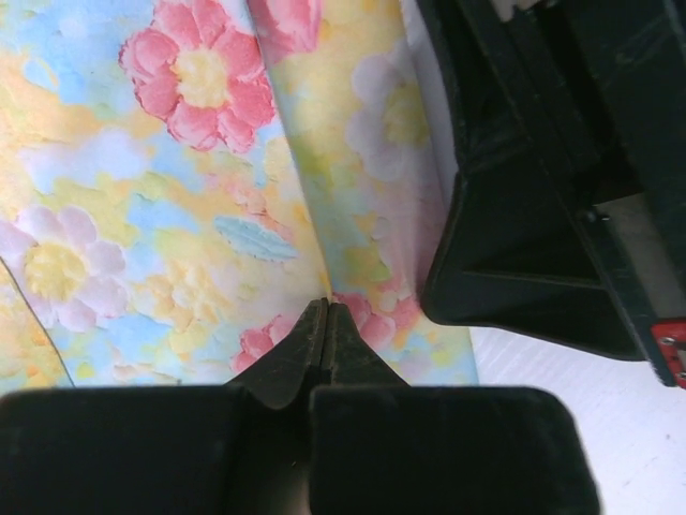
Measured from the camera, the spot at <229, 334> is 18 cm away.
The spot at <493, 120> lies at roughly 9 cm from the camera.
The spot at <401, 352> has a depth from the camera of 19 cm.
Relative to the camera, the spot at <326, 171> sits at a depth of 16 cm.
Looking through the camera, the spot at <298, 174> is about 16 cm away.
